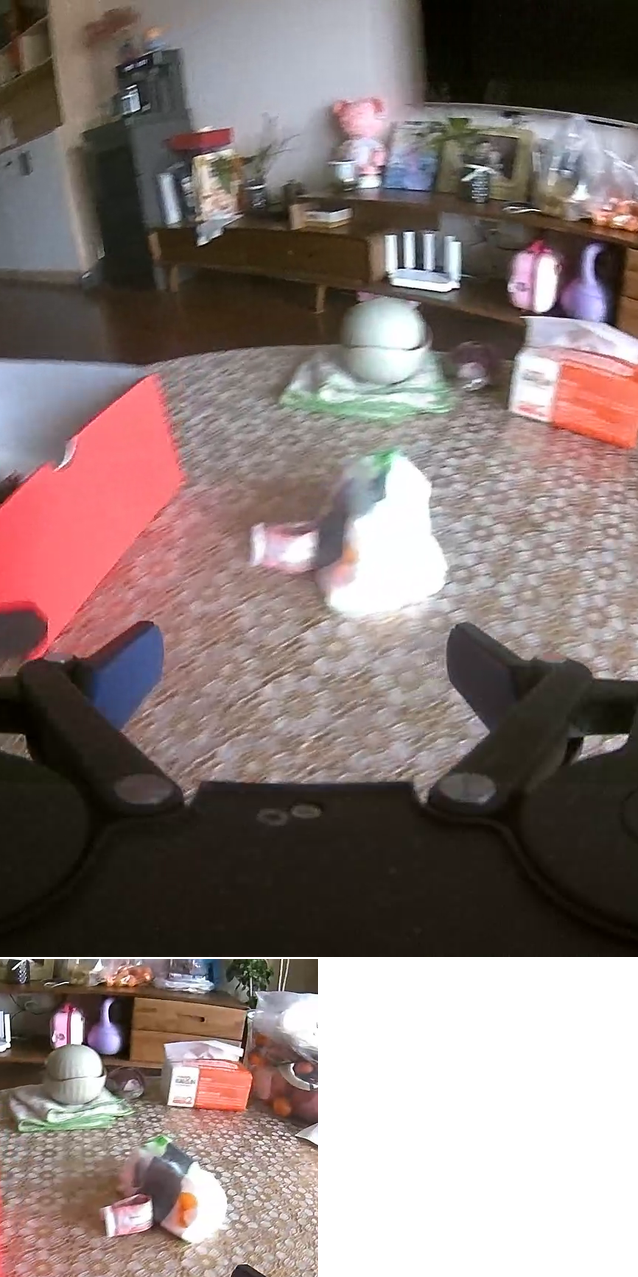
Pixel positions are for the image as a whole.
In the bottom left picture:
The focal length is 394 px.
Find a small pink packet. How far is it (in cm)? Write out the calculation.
Pixel: (129, 1216)
Edge pixels: (103, 1222), (152, 1210)
Size in the image = sqrt((152 - 103)^2 + (1222 - 1210)^2) = 50 px
Actual size: about 4.6 cm
Depth = focal length * actual size / size in the image = 394 * 4.6 / 50 = 36.2 cm
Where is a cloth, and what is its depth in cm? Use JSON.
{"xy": [67, 1115], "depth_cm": 51.9}
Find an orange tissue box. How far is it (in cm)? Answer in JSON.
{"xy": [207, 1082], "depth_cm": 55.3}
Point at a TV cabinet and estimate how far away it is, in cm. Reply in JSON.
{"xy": [30, 1052], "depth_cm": 172.1}
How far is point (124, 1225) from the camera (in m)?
0.35
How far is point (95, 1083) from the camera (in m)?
0.53
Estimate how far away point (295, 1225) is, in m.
0.37
